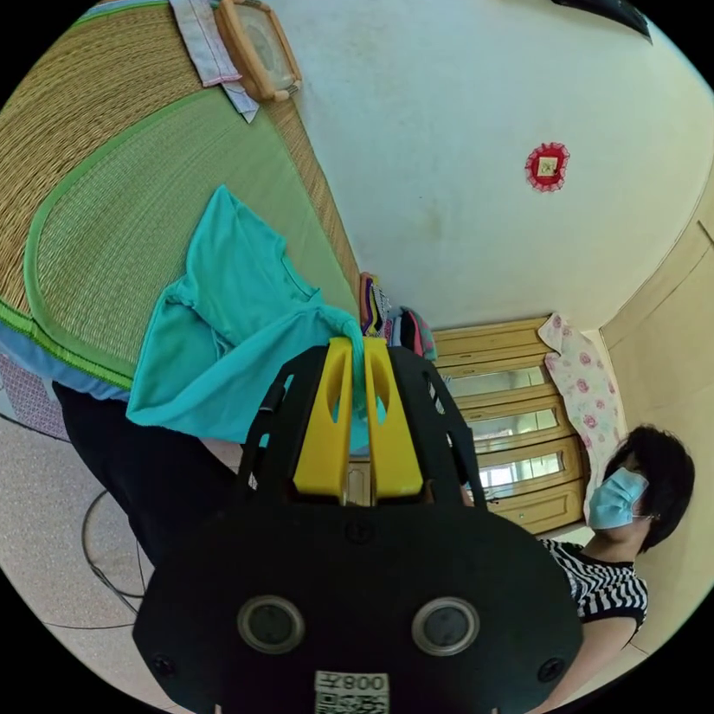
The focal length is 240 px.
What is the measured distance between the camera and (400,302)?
8.421 ft

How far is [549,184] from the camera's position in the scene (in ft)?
3.659

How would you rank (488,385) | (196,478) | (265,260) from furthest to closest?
1. (488,385)
2. (265,260)
3. (196,478)

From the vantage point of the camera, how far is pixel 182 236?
0.380m

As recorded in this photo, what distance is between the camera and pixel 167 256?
34.6 centimetres

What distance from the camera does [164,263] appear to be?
339 mm

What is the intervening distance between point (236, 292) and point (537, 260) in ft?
8.267

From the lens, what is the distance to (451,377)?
8.913 feet

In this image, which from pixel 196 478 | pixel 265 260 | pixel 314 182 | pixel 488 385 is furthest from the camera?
pixel 488 385

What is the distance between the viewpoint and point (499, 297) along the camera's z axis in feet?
7.972

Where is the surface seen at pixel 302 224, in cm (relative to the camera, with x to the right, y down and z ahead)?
(-24.6, -59.1, 97.8)

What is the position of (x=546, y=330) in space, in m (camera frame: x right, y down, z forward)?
(2.466, -0.330, 2.579)

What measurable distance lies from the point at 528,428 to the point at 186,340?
125.82 inches

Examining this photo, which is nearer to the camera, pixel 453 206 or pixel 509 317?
pixel 453 206

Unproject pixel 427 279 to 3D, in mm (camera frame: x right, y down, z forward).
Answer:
(683, -747, 2207)

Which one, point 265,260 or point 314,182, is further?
point 314,182

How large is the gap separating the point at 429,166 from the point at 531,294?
6.561ft

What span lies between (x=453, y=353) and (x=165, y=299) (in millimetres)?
2947

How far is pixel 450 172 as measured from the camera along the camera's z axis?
120.8 cm

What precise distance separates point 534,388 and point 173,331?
3.302 meters

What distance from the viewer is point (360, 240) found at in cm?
179.3

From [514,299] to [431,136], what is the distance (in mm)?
2115
